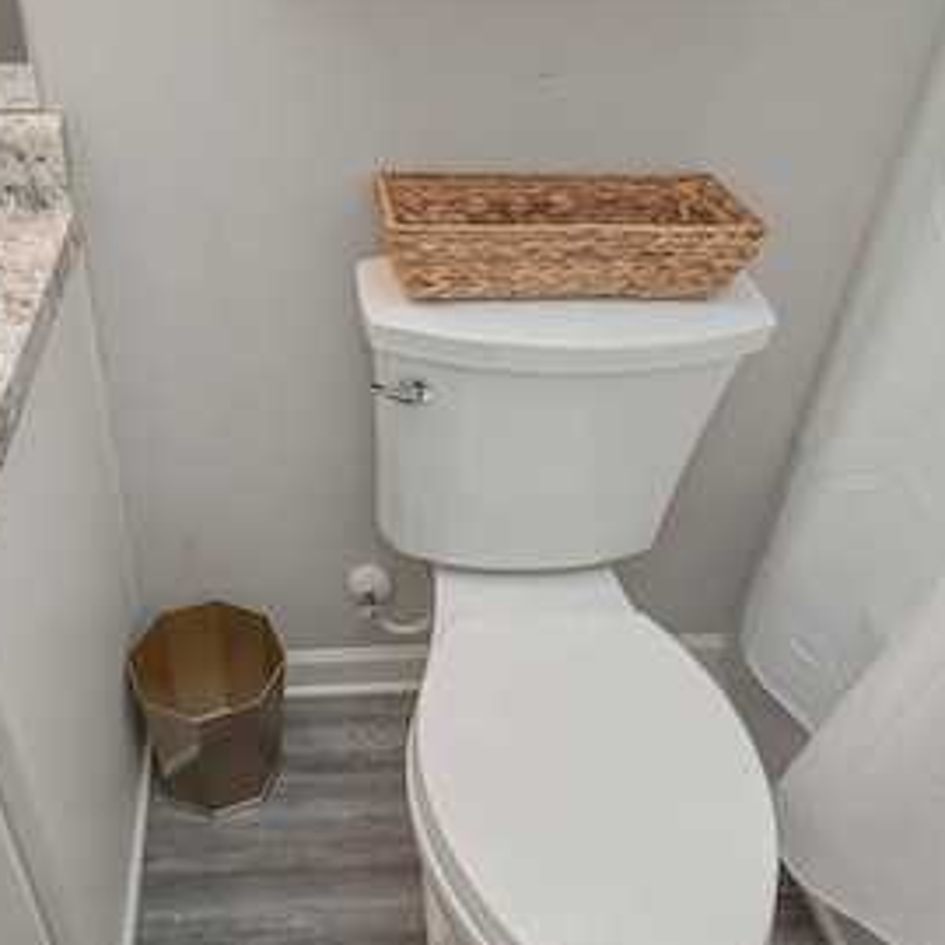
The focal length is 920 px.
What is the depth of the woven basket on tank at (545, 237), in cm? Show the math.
Edges: (383, 235), (765, 235)
Actual size ~ 39.1 cm
Size in pixels = 765 - 383 = 382 px
Depth = focal length * actual size / size in pixels = 920 * 39.1 / 382 = 94.2 cm
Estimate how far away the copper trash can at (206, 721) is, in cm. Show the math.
Edges: (207, 600), (207, 815)
Actual size ~ 32.0 cm
Size in pixels = 815 - 600 = 215 px
Depth = focal length * actual size / size in pixels = 920 * 32.0 / 215 = 136.9 cm
